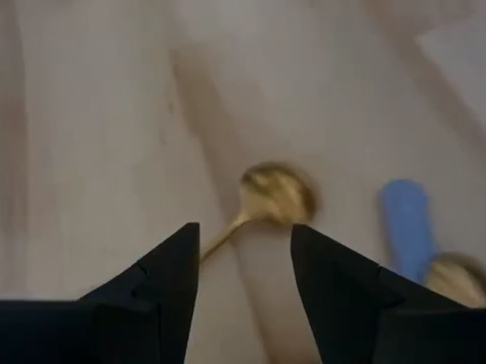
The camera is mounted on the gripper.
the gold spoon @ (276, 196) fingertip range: 5.9 centimetres
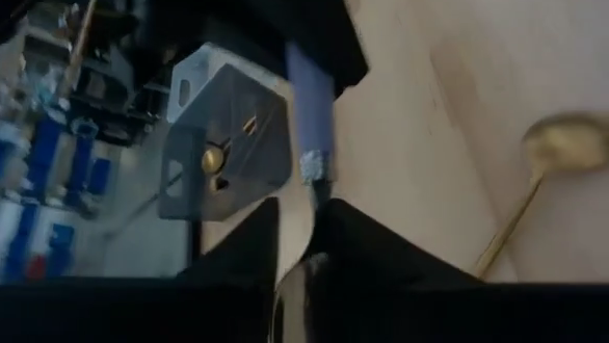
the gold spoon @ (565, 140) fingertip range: 16.3 centimetres
